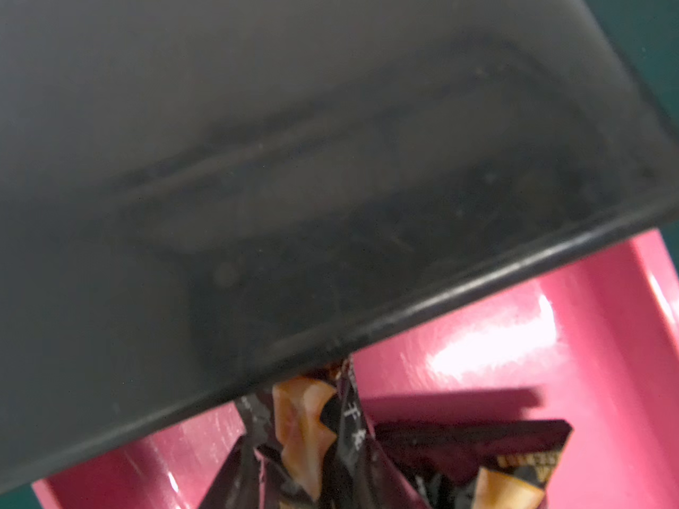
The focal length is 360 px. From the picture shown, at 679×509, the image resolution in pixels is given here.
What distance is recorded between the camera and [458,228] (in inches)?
2.72

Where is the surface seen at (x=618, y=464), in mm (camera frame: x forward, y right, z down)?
(128, 94, 67)

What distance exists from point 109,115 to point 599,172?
11.2cm

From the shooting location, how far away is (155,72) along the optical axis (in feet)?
0.295

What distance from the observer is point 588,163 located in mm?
68

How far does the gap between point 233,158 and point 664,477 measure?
0.522ft

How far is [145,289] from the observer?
0.079 m

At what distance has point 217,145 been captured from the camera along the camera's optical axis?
0.082 meters

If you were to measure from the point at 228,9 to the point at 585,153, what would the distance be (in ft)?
0.280

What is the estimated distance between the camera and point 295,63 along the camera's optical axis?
82 millimetres

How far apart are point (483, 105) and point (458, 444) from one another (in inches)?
3.51

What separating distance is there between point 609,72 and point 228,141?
77 mm

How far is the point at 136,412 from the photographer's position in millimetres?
74

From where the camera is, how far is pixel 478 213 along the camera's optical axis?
6.9 cm

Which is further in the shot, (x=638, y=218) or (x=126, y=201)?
(x=126, y=201)

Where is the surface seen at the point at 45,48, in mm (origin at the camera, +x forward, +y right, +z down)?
(100, -88, -58)

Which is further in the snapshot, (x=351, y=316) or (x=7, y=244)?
(x=7, y=244)

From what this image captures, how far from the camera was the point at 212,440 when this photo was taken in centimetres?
13.3

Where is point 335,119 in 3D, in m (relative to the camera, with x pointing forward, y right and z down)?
(0.078, -0.001, -0.028)

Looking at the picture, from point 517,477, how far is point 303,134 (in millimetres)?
103
